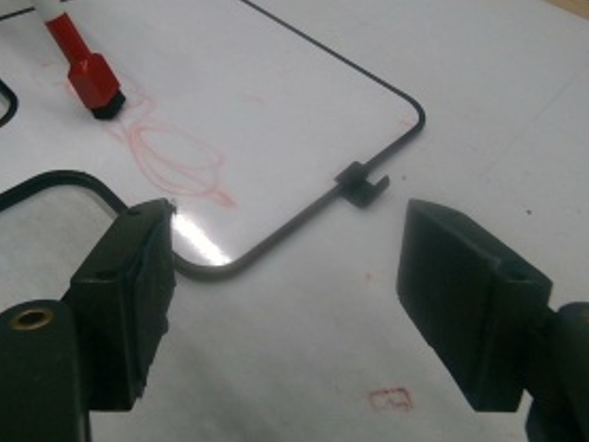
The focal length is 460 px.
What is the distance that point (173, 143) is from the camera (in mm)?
202

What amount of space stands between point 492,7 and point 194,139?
26.8cm

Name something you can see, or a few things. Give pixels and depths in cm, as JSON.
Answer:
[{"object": "faint red scribble", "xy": [179, 158], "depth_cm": 19.7}, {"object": "marker", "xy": [79, 64], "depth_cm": 18.9}]

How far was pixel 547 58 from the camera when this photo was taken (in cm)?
31.8

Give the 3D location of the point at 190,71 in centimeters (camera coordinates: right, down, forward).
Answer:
(-5.5, -7.8, 23.7)

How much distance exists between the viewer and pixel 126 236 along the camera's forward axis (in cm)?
8.1

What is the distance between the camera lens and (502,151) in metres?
0.246

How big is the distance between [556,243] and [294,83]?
14.4 centimetres

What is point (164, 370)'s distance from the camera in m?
0.143

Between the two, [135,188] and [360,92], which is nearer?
[135,188]

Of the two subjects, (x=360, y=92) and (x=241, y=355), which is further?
(x=360, y=92)

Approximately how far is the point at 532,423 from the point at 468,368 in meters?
0.013

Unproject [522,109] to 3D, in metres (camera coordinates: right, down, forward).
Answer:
(0.128, -0.063, 0.274)

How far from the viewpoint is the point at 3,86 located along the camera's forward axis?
0.671ft

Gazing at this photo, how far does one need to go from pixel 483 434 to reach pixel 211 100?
178mm

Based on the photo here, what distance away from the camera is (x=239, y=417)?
14.0 cm

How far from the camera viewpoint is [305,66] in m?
0.259

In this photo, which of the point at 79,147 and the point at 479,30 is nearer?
the point at 79,147
